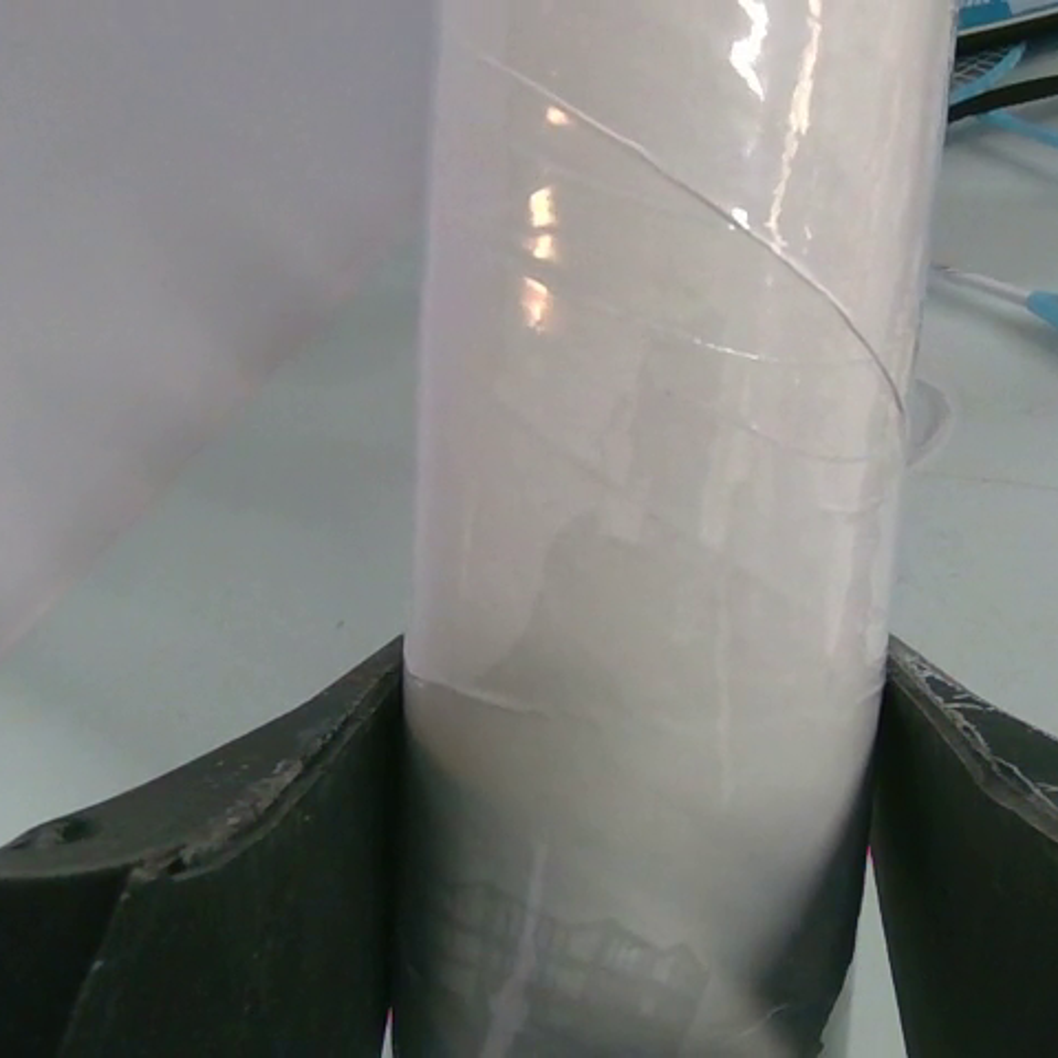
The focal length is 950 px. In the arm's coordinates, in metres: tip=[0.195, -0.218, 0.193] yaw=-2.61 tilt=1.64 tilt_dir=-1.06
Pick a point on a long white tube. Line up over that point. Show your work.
Long white tube: pixel (688, 142)
Where the gripper would land: (892, 1001)
Error right in the image ~ 0.035 m (as if seen from straight overhead; perspective puts the point's pixel left of the landing spot)
Error up in the image ~ -0.006 m (as if seen from straight overhead; perspective puts the point's pixel above the landing spot)
Image right, in the arm's axes = (cos(yaw), sin(yaw)) = (cos(-2.61), sin(-2.61)) = (-0.862, -0.507)
Image up, in the arm's axes = (-sin(yaw), cos(yaw)) = (0.507, -0.862)
Move = error right * image right + error up * image up = 0.035 * (-0.862, -0.507) + (-0.006) * (0.507, -0.862) = (-0.033, -0.013) m
New position = tip + move = (0.195, -0.218) + (-0.033, -0.013) = (0.162, -0.231) m
Distance to move = sqrt((-0.033)**2 + (-0.013)**2) = 0.035 m
Lined up before the move (within 0.02 m)? 0.035 >= 0.02, so no
